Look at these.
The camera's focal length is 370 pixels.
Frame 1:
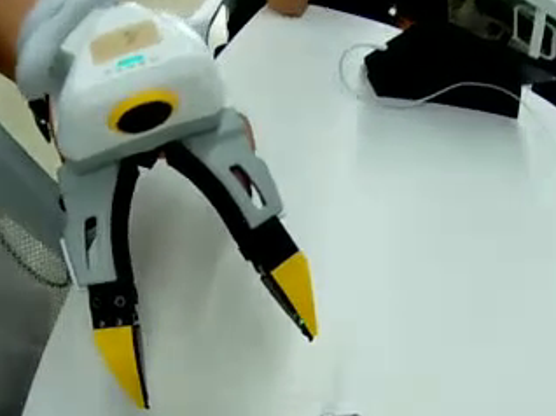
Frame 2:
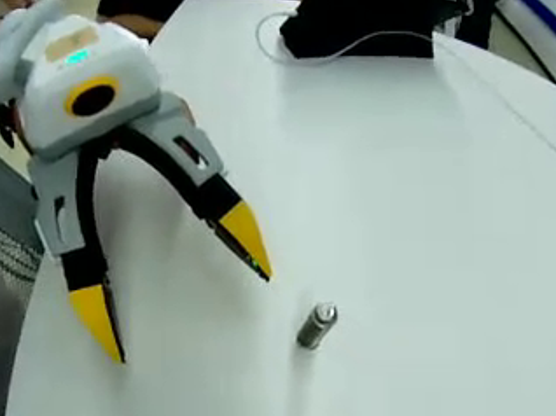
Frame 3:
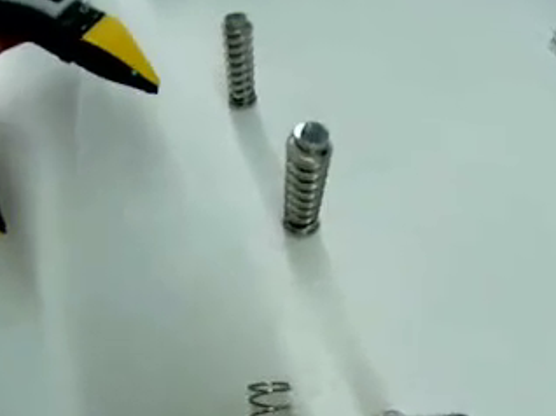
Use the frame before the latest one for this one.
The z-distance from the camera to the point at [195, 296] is two hundred fifty-one millimetres.
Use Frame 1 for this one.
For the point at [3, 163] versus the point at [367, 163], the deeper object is the point at [367, 163].
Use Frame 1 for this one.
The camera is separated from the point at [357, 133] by three hundred sixty-nine millimetres.
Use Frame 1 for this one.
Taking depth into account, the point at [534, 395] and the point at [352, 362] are one hundred seventy-eight millimetres apart.
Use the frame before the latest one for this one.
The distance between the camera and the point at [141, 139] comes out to two hundred seven millimetres.
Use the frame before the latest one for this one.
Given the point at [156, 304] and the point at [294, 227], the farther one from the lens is the point at [294, 227].
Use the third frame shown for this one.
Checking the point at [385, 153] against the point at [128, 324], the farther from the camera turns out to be the point at [385, 153].
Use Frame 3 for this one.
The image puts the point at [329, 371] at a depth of one hundred thirty-one millimetres.
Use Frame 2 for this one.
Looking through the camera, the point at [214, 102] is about three hundred seventy-nine millimetres away.
